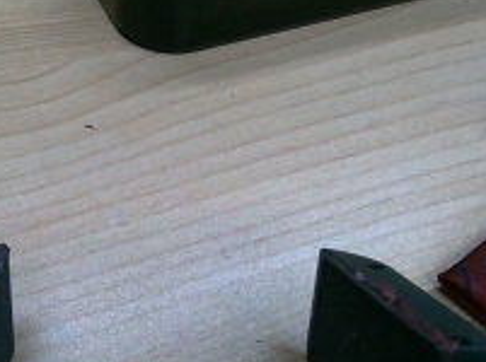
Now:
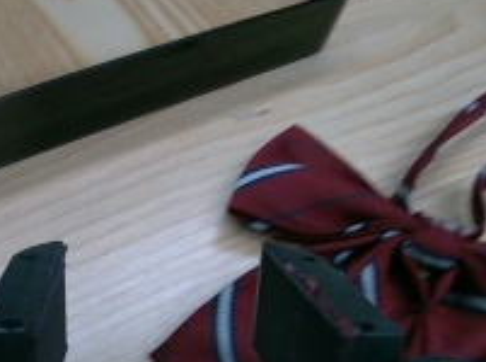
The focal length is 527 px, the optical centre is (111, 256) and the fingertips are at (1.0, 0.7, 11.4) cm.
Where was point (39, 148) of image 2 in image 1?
[266, 29]
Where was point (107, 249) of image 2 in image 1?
[365, 147]
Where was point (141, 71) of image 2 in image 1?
out of view
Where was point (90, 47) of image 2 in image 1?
out of view
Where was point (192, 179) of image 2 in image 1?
[463, 81]
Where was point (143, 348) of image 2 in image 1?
[424, 268]
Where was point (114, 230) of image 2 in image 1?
[368, 128]
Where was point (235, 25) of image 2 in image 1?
out of view
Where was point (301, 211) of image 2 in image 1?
out of view
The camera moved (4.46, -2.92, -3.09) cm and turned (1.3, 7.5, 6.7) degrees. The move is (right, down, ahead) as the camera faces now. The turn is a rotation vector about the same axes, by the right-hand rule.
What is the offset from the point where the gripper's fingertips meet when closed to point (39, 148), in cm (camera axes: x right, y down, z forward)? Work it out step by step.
In image 1: (266, 29)
Lens distortion: small
Without the rotation = (266, 29) rotated by (-1.3, -7.5, -6.7) degrees = (167, 37)
Parallax in x = 167 - 39 = 128 px
Pixels from centre = 167 - 111 = 56 px
Depth = (focal length * move right - pixels from centre * move ahead) / parallax = (527 * 4.46 - 56 * (-3.09)) / 128 = (2350.42 - (-173.04)) / 128 = 2523.46 / 128 = 19.7 cm
Right of the camera = (x - centre x) * depth / focal length = (39 - 111) * 19.7 / 527 = -2.7 cm
Down from the camera = (y - centre y) * depth / focal length = (148 - 256) * 19.7 / 527 = -4.0 cm
From the fingertips = (right, down, depth) - fingertips = (-2.7, -4.0, 19.7) - (1.0, 0.7, 11.4) = (-3.7, -4.7, 8.3) cm
Is that point where the fingertips would close? no
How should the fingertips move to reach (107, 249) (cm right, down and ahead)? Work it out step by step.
In image 1: (365, 147)
Lens distortion: small
Without the rotation = (365, 147) rotated by (-1.3, -7.5, -6.7) degrees = (271, 141)
Parallax in x = 271 - 107 = 164 px
Pixels from centre = 271 - 111 = 160 px
Depth = (focal length * move right - pixels from centre * move ahead) / parallax = (527 * 4.46 - 160 * (-3.09)) / 164 = (2350.42 - (-494.4)) / 164 = 2844.82 / 164 = 17.3 cm
Right of the camera = (x - centre x) * depth / focal length = (107 - 111) * 17.3 / 527 = -0.1 cm
Down from the camera = (y - centre y) * depth / focal length = (249 - 256) * 17.3 / 527 = -0.2 cm
From the fingertips = (right, down, depth) - fingertips = (-0.1, -0.2, 17.3) - (1.0, 0.7, 11.4) = (-1.1, -0.9, 5.9) cm
Is that point where the fingertips would close? no
